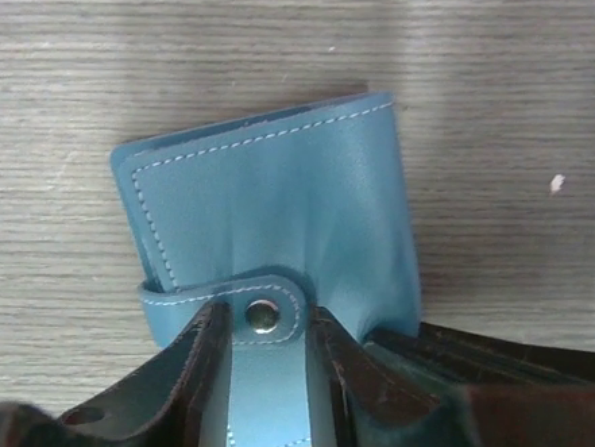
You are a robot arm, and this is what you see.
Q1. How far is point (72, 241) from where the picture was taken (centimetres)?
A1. 16 cm

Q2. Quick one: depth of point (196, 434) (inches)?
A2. 3 in

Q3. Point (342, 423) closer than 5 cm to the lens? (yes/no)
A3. no

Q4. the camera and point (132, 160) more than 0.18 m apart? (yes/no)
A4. no

